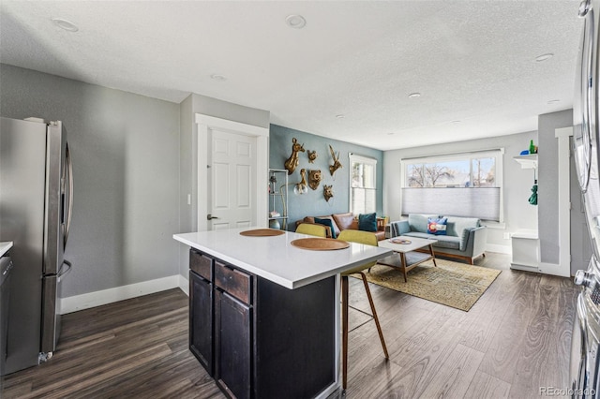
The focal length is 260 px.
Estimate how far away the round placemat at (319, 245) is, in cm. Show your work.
Edge pixels: (290, 242), (348, 246)
True span ≈ 39.3 cm
Span in pixels = sqrt((348 - 290)^2 + (246 - 242)^2) = 58 px
Distance = focal length * true span / span in pixels = 260 * 39.3 / 58 = 176.2 cm
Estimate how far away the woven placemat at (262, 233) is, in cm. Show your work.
Edge pixels: (239, 232), (284, 232)
True span ≈ 38.4 cm
Span in pixels = 284 - 239 = 45 px
Distance = focal length * true span / span in pixels = 260 * 38.4 / 45 = 221.9 cm
